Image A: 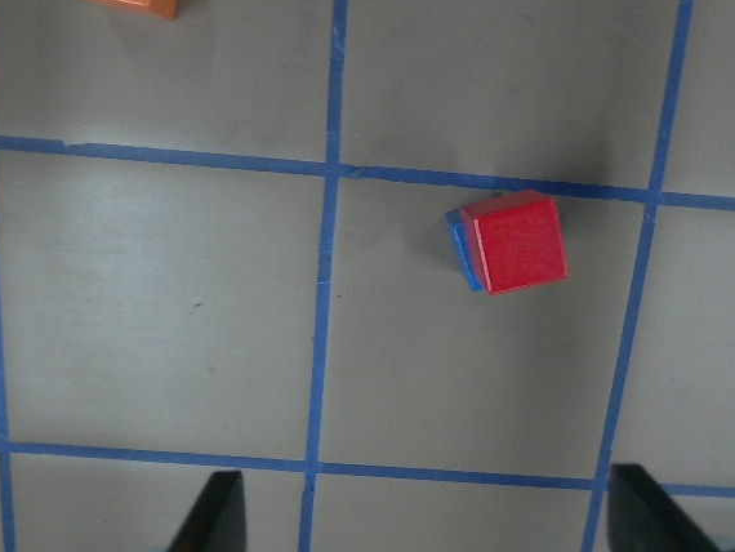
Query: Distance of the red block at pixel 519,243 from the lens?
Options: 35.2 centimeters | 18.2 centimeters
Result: 35.2 centimeters
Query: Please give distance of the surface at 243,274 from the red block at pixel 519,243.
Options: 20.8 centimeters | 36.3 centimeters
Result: 20.8 centimeters
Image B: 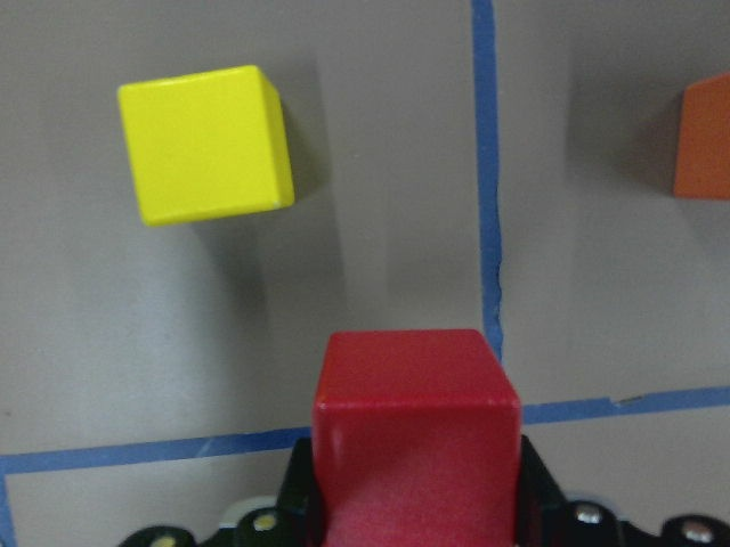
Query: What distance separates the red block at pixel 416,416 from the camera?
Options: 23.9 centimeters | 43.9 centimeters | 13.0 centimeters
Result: 13.0 centimeters
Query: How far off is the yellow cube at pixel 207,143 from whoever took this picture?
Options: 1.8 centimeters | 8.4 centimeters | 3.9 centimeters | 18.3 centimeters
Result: 18.3 centimeters
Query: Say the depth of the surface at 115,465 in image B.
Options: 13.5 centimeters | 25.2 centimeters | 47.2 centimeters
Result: 25.2 centimeters
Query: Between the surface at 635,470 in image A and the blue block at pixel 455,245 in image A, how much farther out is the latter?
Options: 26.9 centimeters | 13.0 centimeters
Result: 26.9 centimeters
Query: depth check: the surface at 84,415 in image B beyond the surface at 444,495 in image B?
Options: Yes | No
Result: Yes
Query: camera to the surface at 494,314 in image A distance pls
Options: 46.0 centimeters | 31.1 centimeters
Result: 46.0 centimeters
